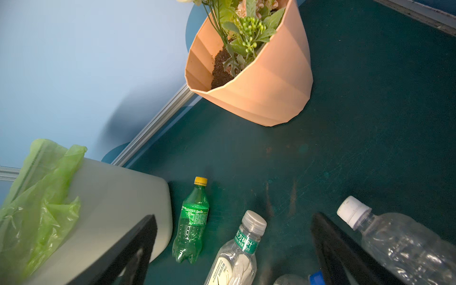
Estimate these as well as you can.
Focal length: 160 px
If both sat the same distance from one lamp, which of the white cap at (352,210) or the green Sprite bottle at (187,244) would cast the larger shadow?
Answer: the green Sprite bottle
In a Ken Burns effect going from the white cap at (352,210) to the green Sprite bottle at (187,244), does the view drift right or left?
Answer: left
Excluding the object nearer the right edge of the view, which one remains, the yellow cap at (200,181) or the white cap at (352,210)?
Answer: the yellow cap
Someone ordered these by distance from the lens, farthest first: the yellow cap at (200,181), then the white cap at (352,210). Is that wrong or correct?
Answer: correct
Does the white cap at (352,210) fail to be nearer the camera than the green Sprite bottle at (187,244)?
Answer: no
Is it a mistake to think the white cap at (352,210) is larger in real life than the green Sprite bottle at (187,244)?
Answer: yes
